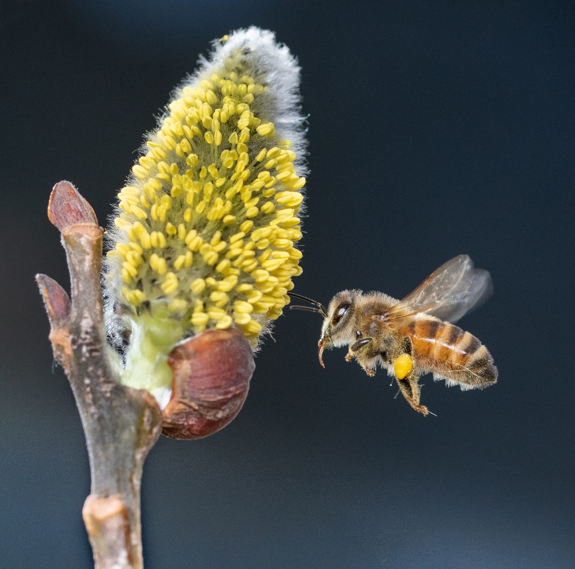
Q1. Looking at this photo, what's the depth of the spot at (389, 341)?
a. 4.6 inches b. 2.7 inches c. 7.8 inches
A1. b

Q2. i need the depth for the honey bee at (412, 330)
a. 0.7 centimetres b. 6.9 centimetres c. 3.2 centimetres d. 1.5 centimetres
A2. b

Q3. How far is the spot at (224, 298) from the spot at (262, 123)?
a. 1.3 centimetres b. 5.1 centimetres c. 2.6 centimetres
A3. a

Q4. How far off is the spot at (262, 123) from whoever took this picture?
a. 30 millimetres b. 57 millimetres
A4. b

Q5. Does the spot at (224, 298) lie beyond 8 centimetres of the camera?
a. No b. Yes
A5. a

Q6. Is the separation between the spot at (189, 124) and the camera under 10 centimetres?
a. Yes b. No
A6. a

